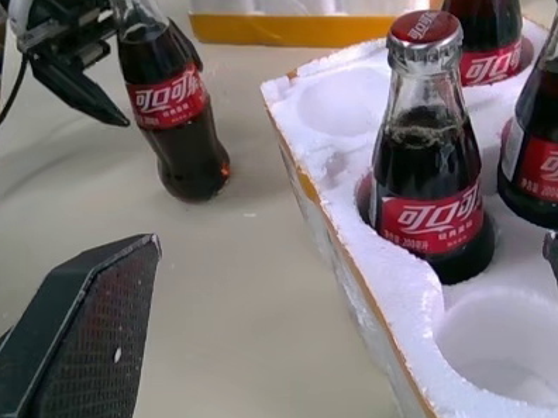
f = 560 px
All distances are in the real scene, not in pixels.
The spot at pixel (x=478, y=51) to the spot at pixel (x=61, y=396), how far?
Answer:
approx. 30.2 centimeters
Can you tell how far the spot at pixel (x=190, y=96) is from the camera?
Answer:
approx. 36.2 centimeters
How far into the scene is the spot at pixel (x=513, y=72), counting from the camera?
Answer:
approx. 31.9 centimeters
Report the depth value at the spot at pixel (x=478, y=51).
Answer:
approx. 30.9 centimeters
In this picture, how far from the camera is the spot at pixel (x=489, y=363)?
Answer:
approx. 26.0 centimeters
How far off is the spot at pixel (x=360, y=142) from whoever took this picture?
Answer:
approx. 29.5 centimeters
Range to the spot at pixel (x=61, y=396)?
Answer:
approx. 6.1 centimeters
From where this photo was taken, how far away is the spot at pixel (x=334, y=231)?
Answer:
approx. 26.1 centimeters
